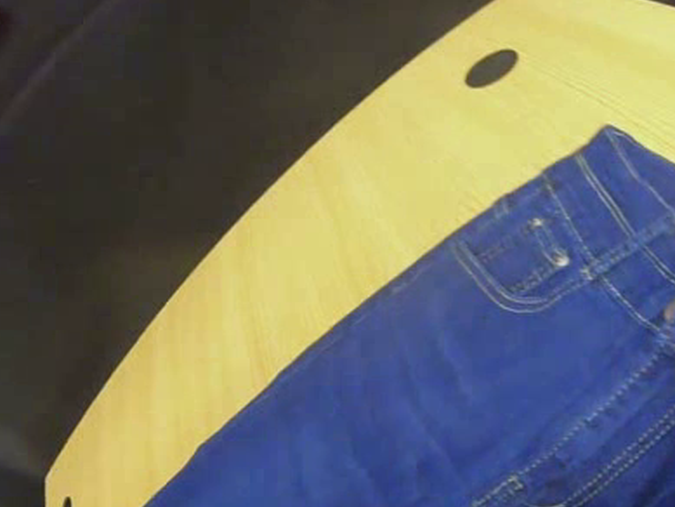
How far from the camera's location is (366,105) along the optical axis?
1.883 feet

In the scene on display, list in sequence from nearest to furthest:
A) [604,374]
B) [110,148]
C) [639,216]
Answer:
[604,374] → [639,216] → [110,148]

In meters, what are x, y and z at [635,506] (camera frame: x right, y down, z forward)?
(0.105, 0.109, 0.165)

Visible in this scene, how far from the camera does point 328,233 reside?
1.539ft

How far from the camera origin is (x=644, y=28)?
346 mm

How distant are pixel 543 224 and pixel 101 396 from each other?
66.3cm

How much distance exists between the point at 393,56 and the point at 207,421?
0.44 metres

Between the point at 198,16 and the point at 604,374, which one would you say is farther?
the point at 198,16

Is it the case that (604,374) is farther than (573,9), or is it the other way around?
(573,9)

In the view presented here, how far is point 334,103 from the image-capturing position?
1.883ft

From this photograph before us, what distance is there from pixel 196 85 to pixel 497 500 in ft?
1.52

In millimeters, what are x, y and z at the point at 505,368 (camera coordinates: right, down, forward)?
(81, 64, 256)

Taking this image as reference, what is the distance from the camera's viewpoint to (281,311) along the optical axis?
0.46m

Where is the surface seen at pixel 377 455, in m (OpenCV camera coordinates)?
(0.017, 0.124, 0.287)

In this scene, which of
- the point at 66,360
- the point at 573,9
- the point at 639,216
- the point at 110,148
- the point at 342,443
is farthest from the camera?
the point at 66,360

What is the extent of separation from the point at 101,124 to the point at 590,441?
0.50m

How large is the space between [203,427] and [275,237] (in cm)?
21.0

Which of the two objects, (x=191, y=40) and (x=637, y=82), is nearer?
(x=637, y=82)

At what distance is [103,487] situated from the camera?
57.9 cm

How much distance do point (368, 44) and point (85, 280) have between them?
42.1 cm

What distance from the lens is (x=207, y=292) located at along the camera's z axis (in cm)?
59.2

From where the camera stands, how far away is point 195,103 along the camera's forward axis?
51.4 centimetres

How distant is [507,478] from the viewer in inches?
8.63
